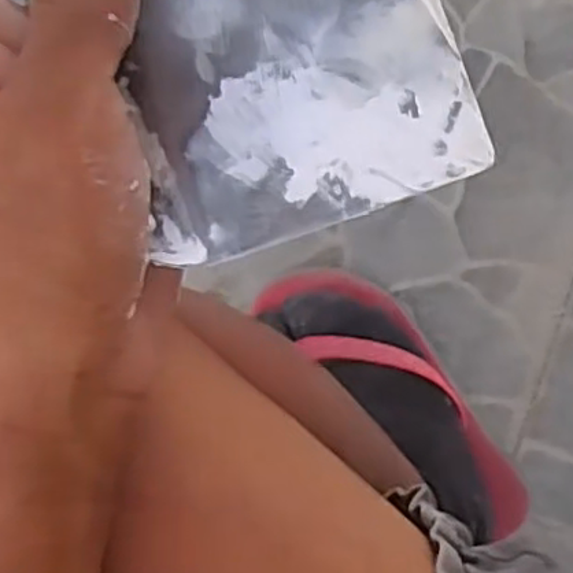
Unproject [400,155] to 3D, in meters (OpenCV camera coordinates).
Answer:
(0.027, -0.031, 0.197)

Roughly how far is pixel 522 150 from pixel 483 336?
0.148m

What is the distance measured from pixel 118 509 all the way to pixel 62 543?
3.0 cm

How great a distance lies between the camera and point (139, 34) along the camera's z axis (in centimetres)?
20.8

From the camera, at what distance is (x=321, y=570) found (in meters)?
0.267

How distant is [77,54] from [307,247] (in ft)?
1.686

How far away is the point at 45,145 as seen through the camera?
0.589 feet

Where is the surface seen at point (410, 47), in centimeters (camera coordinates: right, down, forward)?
(2.9, -5.6, 19.4)

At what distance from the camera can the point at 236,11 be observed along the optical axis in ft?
0.669

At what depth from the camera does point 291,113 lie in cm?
20.2

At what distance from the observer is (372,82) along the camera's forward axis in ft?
0.645

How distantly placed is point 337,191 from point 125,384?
2.83 inches

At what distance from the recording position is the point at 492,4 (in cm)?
65.5

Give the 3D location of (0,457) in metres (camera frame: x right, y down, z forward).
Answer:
(-0.060, 0.036, 0.198)

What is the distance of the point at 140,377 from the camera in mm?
226

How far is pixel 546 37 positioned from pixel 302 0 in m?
0.506

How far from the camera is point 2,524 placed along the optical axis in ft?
0.655
